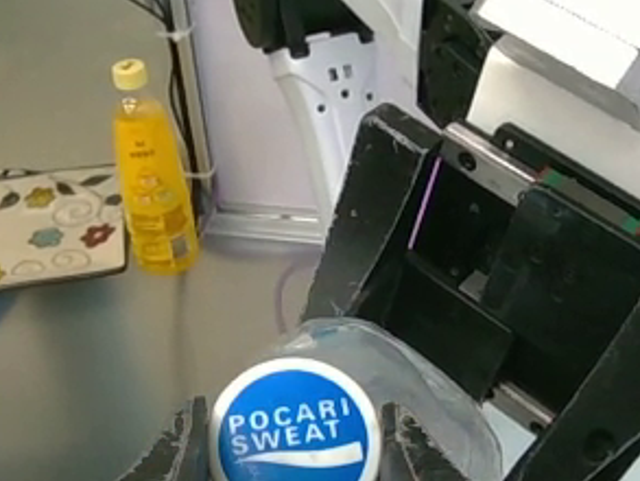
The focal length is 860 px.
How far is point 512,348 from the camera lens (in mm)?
255

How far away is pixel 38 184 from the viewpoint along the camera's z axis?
40.54 inches

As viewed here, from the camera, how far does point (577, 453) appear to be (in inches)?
8.63

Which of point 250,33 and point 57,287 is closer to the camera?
point 250,33

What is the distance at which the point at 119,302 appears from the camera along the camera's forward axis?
2.863 feet

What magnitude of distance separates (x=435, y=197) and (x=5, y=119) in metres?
0.965

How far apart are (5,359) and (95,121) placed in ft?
1.102

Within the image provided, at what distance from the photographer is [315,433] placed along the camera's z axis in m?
0.136

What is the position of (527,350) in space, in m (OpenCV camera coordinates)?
(0.062, 0.033, 0.253)

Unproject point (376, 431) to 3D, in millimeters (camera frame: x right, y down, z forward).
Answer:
(9, 31, 138)

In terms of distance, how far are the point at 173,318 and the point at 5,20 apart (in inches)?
17.14

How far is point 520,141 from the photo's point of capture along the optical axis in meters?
0.232

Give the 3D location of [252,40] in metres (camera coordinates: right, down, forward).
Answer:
(-0.045, -0.130, 0.574)

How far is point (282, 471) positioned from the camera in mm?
133

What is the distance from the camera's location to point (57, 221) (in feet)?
3.161

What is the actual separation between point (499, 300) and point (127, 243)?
723 mm

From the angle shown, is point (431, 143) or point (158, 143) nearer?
point (431, 143)

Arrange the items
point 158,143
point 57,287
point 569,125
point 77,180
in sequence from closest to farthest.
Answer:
point 569,125 → point 158,143 → point 57,287 → point 77,180

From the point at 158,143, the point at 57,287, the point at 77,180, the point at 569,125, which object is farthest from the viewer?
the point at 77,180

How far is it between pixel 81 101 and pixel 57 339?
0.325 m

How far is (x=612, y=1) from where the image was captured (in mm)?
181

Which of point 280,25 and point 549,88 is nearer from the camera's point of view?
point 549,88

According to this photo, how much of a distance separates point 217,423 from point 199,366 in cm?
67.9
